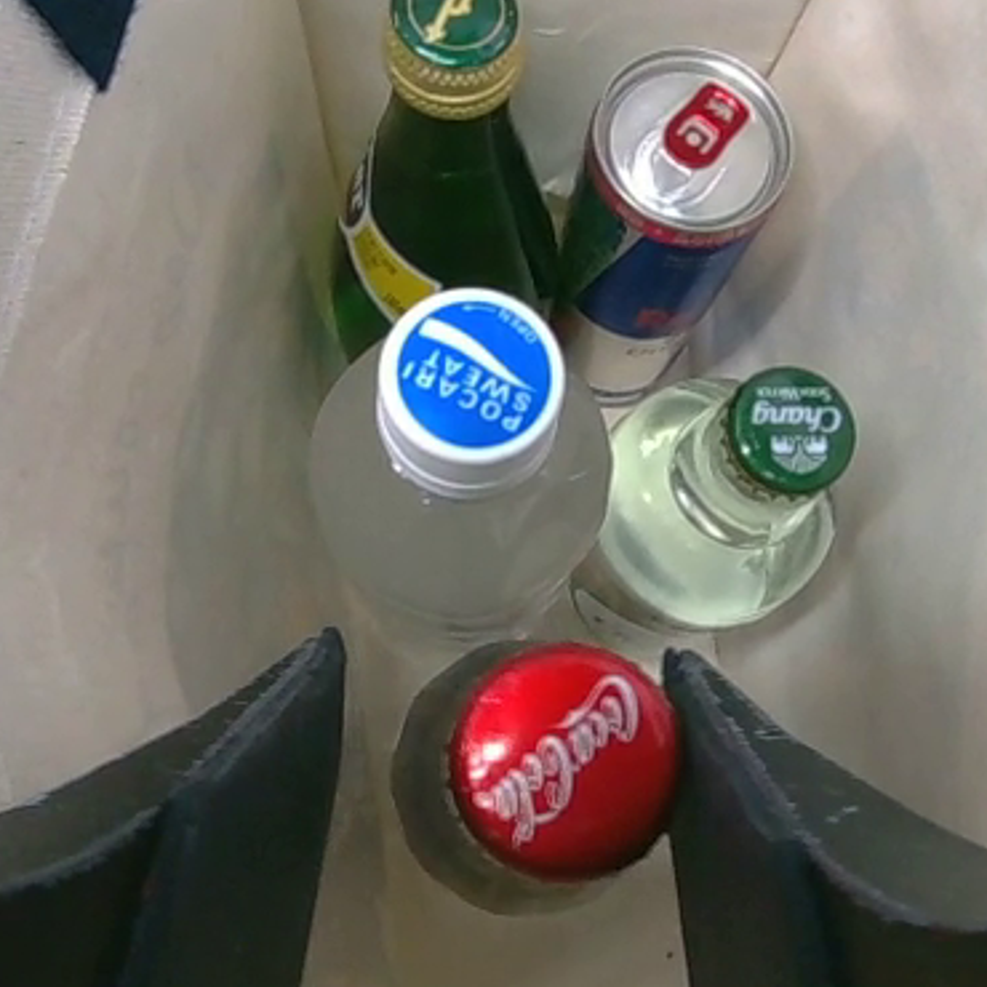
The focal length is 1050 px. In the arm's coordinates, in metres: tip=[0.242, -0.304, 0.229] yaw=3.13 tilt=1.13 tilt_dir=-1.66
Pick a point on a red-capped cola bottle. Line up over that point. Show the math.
Red-capped cola bottle: pixel (537, 748)
Going straight down, the gripper lands at: (501, 666)
Error right in the image ≈ 0.001 m
Error up in the image ≈ -0.013 m
Image right, in the arm's axes = (cos(yaw), sin(yaw)) = (cos(3.13), sin(3.13)) = (-1.000, 0.012)
Image up, in the arm's axes = (-sin(yaw), cos(yaw)) = (-0.012, -1.000)
Move = error right × image right + error up × image up = 0.001 × (-1.000, 0.012) + (-0.013) × (-0.012, -1.000) = (-0.001, 0.013) m
Goal = tip + move = (0.242, -0.304) + (-0.001, 0.013) = (0.241, -0.291) m
Length of the move = √((-0.001)² + 0.013²) = 0.013 m
Lined up already (within 0.02 m)? 0.013 < 0.02, so yes
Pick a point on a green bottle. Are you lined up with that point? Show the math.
Green bottle: pixel (444, 214)
Going straight down, the gripper lands at: (501, 666)
Error right in the image ≈ -0.008 m
Error up in the image ≈ 0.116 m
Image right, in the arm's axes = (cos(yaw), sin(yaw)) = (cos(3.13), sin(3.13)) = (-1.000, 0.012)
Image up, in the arm's axes = (-sin(yaw), cos(yaw)) = (-0.012, -1.000)
Move = error right × image right + error up × image up = -0.008 × (-1.000, 0.012) + 0.116 × (-0.012, -1.000) = (0.007, -0.116) m
Goal = tip + move = (0.242, -0.304) + (0.007, -0.116) = (0.249, -0.420) m
Length of the move = √(0.007² + (-0.116)²) = 0.116 m
Lined up (within 0.02 m)? 0.116 ≥ 0.02, so no
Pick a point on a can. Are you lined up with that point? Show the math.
Can: pixel (686, 161)
Going straight down, the gripper lands at: (501, 666)
Error right in the image ≈ 0.051 m
Error up in the image ≈ 0.137 m
Image right, in the arm's axes = (cos(yaw), sin(yaw)) = (cos(3.13), sin(3.13)) = (-1.000, 0.012)
Image up, in the arm's axes = (-sin(yaw), cos(yaw)) = (-0.012, -1.000)
Move = error right × image right + error up × image up = 0.051 × (-1.000, 0.012) + 0.137 × (-0.012, -1.000) = (-0.053, -0.136) m
Goal = tip + move = (0.242, -0.304) + (-0.053, -0.136) = (0.189, -0.440) m
Length of the move = √((-0.053)² + (-0.136)²) = 0.146 m
Lined up (within 0.02 m)? 0.146 ≥ 0.02, so no
